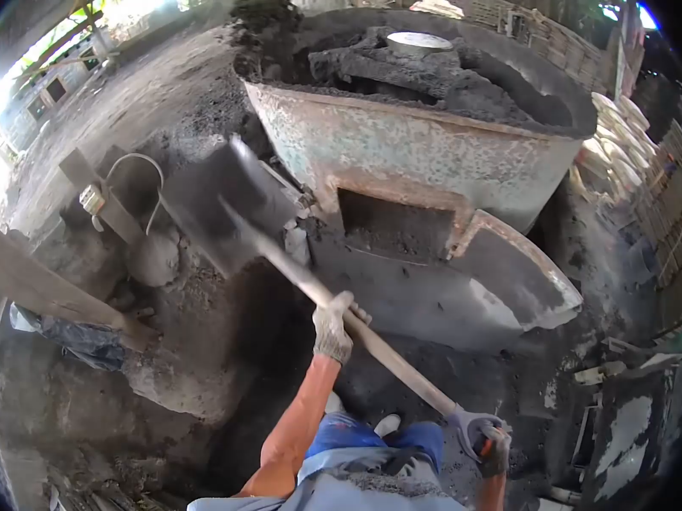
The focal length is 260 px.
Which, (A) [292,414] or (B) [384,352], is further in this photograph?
(B) [384,352]

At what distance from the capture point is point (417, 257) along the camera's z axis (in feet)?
3.058

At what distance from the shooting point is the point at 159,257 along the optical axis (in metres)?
0.741

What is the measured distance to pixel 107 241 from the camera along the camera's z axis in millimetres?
607

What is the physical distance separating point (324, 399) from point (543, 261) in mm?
629

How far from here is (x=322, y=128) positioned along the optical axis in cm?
57.0

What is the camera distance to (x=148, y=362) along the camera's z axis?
2.270 ft

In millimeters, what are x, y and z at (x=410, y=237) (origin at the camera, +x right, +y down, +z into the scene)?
(249, -64, 917)

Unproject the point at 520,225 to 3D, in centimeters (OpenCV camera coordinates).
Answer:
(68.4, -11.2, 82.1)

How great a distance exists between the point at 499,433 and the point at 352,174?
0.741 meters

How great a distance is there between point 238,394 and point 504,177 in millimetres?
1427

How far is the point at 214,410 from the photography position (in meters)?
0.945

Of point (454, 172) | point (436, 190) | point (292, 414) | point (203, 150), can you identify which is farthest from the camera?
point (203, 150)

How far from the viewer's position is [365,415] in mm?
1154

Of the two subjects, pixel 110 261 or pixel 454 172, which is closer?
pixel 454 172

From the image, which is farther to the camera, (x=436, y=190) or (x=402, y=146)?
(x=436, y=190)

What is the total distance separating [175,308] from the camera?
2.554 ft

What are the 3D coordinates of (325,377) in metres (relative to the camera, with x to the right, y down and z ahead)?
(-0.024, 0.209, 0.416)

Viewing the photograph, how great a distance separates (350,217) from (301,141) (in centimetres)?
36.2

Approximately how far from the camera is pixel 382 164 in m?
0.593

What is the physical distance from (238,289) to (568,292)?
113.4 centimetres

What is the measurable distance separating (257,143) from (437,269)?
0.782 meters

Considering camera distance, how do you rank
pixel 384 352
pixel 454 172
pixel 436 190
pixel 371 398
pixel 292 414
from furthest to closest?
pixel 371 398 > pixel 436 190 > pixel 454 172 > pixel 384 352 > pixel 292 414
